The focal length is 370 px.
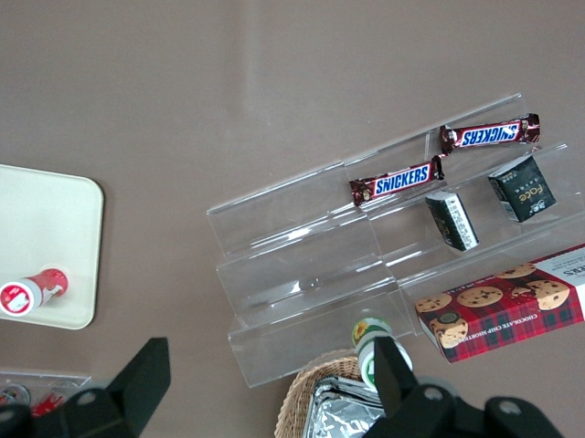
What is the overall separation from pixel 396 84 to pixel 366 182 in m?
0.17

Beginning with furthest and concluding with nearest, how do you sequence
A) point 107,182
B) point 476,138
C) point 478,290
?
point 107,182 → point 476,138 → point 478,290

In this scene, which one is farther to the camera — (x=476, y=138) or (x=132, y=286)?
(x=132, y=286)

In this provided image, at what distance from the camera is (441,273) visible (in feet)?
1.74

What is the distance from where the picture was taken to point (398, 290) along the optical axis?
45.0 centimetres

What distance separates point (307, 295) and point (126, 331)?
1.010 ft

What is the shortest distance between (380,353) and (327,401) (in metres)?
0.46

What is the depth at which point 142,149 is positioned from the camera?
566 millimetres

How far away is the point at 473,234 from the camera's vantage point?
18.44 inches

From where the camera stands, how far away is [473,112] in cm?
55.5

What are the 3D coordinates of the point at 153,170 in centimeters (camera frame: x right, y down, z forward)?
(-22.7, -7.3, 57.0)

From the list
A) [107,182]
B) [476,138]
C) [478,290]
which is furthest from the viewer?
[107,182]

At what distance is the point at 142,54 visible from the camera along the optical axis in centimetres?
54.8

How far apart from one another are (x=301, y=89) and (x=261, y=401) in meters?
0.52

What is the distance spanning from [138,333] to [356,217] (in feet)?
1.34

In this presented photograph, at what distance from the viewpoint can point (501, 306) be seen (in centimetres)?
38.8

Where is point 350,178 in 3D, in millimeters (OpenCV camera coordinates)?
(81, -59, 564)

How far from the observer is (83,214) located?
578 millimetres

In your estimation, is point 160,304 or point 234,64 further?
point 160,304

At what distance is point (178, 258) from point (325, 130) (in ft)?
1.02

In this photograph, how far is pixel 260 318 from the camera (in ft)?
1.76

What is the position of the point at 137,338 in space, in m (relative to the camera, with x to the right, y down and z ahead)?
(-0.271, 0.206, 0.615)

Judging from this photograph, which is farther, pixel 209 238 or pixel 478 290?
pixel 209 238
